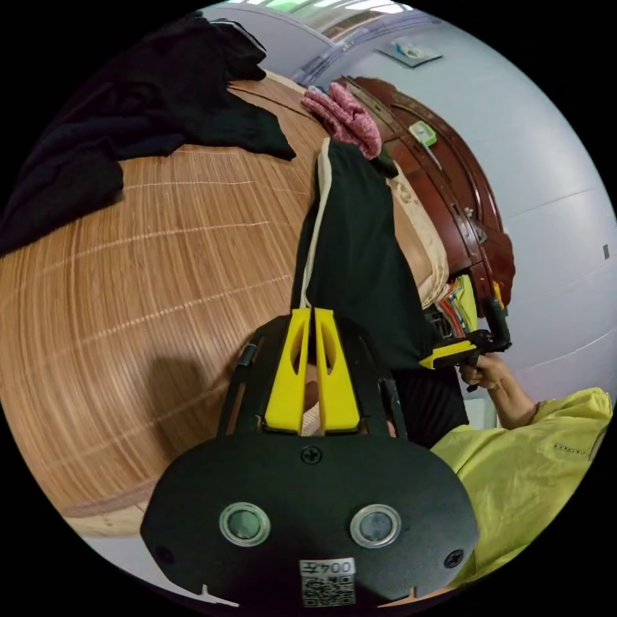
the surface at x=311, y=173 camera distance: 12.0 in
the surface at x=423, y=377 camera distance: 15.2 in
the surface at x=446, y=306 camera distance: 31.9 in
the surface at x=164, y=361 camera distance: 4.0 in
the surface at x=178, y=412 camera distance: 3.8 in
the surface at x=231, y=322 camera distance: 5.7 in
